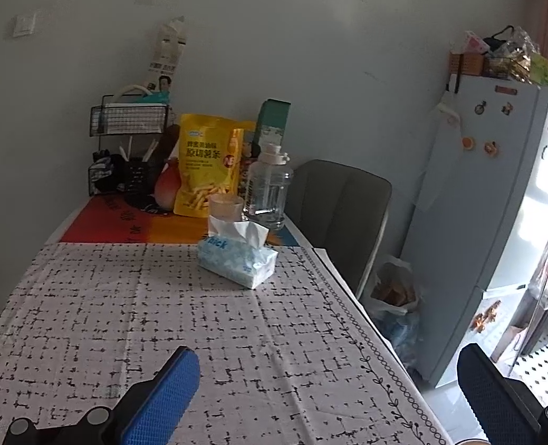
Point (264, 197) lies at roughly 84.5 centimeters from the camera.
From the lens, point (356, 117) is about 123.7 centimeters away.
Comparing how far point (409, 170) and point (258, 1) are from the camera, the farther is point (409, 170).
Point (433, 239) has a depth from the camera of 132.8 centimeters.
